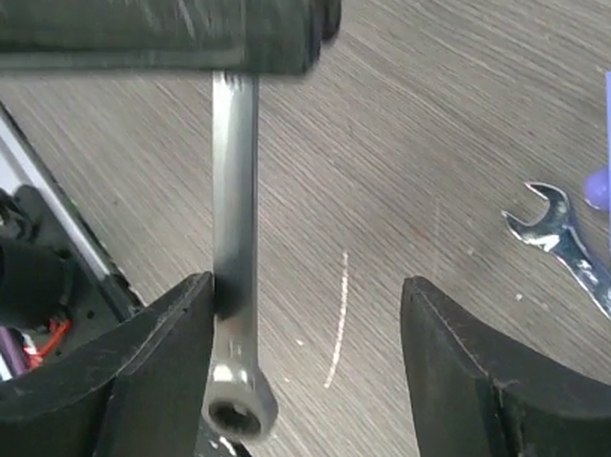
<question>Hey, is the silver spanner near (552,234) within 3.2 in of your fingertips right now? Write 1 for yes and 0 for no.</question>
<answer>0</answer>
